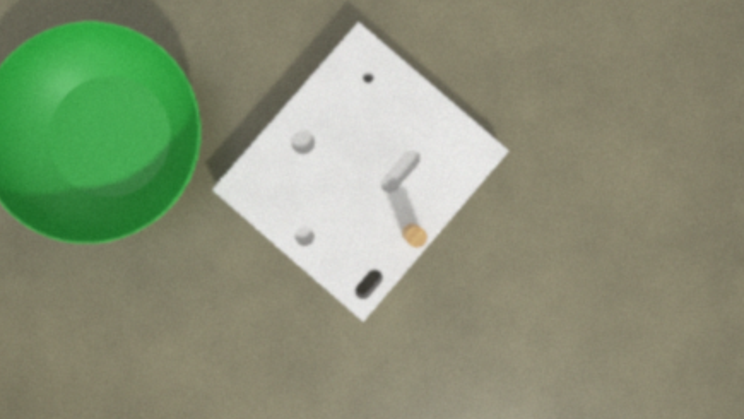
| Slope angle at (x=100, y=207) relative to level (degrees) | 39 |
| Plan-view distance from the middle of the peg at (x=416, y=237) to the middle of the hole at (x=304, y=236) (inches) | 2.5 |
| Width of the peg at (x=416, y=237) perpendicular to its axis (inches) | 0.5 |
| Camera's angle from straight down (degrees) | 4 |
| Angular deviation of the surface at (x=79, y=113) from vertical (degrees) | 90 |
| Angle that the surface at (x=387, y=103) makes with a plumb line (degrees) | 90 |
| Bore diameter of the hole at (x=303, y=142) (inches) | 0.6 |
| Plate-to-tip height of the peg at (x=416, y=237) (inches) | 1.1 |
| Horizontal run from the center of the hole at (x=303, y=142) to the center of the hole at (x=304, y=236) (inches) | 2.2 |
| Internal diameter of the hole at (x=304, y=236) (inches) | 0.5 |
